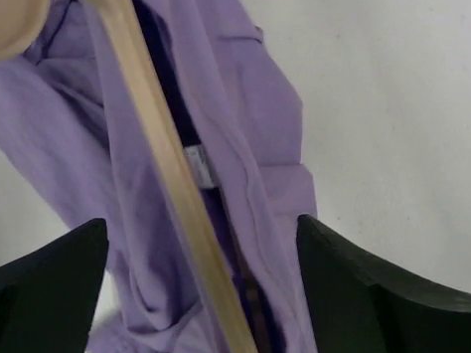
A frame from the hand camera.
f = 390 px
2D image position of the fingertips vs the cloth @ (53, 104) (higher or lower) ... Lower.
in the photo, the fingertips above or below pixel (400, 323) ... Above.
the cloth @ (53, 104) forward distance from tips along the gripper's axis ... 14.2 centimeters.
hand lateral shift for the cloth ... Left: 11.3 centimeters.
